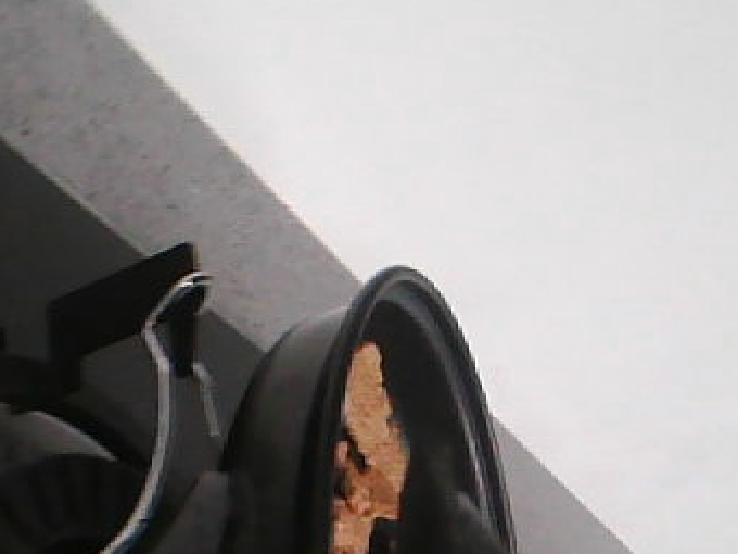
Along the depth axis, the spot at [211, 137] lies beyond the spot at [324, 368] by 27.0 cm.
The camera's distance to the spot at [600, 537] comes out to 84.7 cm.
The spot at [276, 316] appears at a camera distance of 47.9 cm.
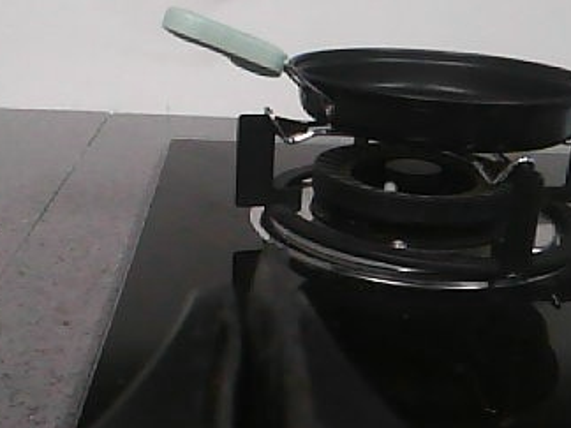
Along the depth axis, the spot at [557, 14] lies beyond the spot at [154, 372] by 63.4 cm.
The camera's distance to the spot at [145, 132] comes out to 67.4 cm.
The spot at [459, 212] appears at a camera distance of 42.9 cm.
